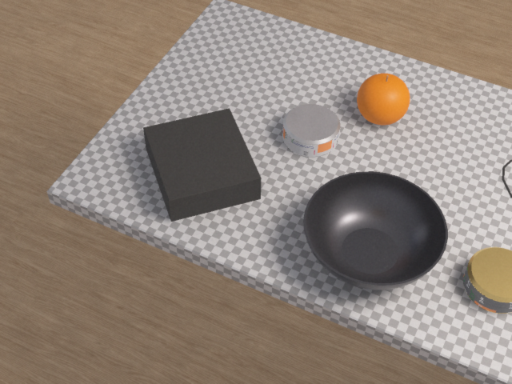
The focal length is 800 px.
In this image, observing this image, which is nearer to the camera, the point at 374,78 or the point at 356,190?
the point at 356,190

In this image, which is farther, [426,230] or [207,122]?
[207,122]

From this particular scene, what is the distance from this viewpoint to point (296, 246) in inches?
42.72

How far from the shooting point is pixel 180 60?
4.354 feet

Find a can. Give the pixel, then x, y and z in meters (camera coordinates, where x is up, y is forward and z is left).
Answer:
(311, 130), at (0.090, 1.177, -0.082)

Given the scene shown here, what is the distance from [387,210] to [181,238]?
0.286 metres

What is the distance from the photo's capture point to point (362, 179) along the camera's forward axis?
1.098 metres

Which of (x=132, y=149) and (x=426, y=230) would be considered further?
(x=132, y=149)

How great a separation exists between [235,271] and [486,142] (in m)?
0.444

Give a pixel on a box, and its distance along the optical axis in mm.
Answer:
(202, 164), 1115 mm

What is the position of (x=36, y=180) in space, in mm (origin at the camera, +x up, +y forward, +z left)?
(30, 2101, 575)

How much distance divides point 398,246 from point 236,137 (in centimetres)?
27.6

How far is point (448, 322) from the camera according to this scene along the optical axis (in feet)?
3.317

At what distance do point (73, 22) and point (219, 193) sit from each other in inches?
63.51

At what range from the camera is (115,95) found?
2.313 metres

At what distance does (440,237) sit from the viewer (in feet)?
3.413

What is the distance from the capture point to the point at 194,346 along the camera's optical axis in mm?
1792

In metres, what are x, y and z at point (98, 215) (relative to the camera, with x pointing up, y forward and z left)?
(-0.033, 1.125, 0.220)

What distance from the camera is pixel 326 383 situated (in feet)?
5.703
